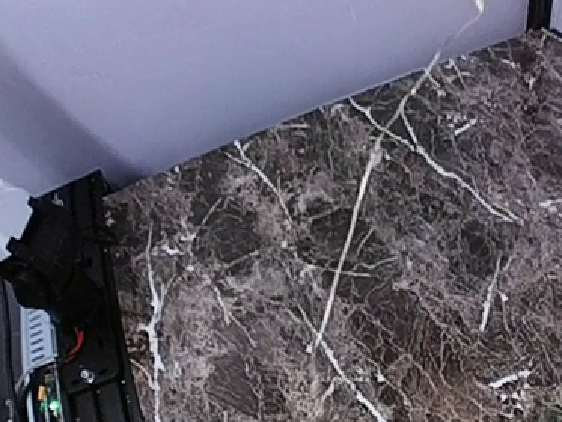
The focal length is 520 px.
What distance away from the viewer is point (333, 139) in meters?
0.629

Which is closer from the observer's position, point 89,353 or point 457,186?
point 89,353

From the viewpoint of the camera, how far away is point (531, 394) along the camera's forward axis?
38.5 centimetres

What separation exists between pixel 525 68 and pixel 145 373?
61.4 cm

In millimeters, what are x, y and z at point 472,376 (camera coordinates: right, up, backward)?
(163, -144, -409)

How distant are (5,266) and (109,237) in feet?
0.601

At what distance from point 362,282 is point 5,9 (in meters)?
0.486

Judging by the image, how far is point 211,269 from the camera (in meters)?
0.544

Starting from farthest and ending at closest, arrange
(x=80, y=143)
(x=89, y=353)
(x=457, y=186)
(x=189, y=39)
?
(x=80, y=143)
(x=189, y=39)
(x=457, y=186)
(x=89, y=353)

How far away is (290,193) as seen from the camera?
588mm

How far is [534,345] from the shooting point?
411 millimetres

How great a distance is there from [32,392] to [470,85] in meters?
0.651

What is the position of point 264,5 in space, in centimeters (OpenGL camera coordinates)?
(-2.4, 25.2, -60.1)

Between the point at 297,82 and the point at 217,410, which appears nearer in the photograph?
the point at 217,410

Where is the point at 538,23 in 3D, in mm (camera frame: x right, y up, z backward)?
(415, 308, -730)

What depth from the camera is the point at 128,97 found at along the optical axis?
627mm

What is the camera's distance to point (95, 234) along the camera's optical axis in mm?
593

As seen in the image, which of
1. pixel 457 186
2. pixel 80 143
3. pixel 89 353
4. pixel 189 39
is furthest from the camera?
pixel 80 143

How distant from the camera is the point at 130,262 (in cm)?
57.4

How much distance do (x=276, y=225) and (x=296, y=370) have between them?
170 millimetres

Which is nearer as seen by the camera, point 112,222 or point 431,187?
point 431,187

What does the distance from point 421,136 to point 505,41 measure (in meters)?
0.247

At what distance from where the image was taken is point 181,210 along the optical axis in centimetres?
60.7
